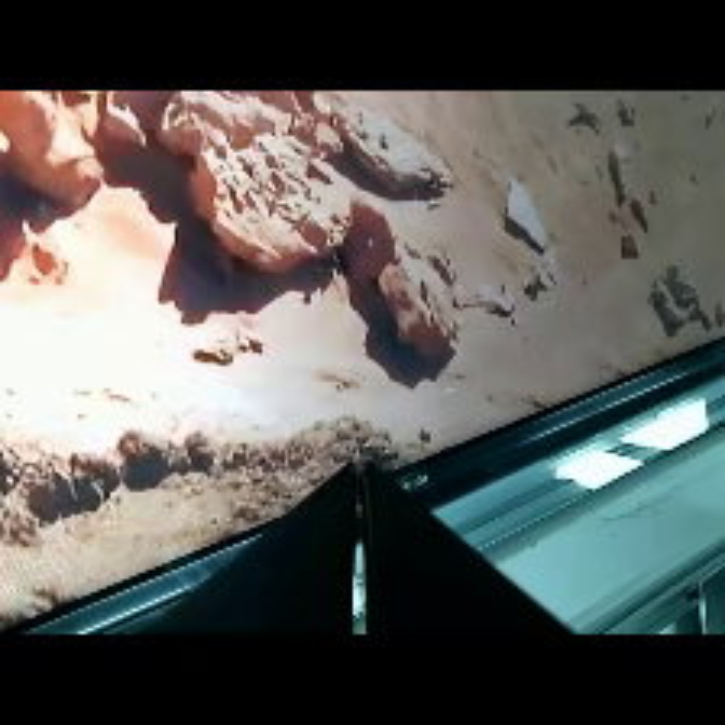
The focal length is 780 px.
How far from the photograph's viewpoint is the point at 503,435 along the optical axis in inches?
18.12

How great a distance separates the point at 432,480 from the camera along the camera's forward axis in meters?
0.435

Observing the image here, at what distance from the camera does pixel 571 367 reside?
48.7cm

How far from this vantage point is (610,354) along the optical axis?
1.658ft

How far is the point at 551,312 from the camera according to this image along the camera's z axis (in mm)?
473

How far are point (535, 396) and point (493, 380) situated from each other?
0.036m

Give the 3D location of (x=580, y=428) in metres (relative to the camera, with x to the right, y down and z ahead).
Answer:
(0.153, 0.034, 0.493)

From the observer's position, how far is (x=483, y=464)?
0.454m

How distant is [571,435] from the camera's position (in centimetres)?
48.9

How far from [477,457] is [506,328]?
77 mm

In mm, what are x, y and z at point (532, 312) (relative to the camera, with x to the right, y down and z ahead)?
(116, -38, 465)

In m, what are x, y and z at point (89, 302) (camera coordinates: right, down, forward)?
(-0.106, -0.031, 0.328)

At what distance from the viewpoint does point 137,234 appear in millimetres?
335

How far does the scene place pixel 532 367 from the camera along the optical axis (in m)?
0.469
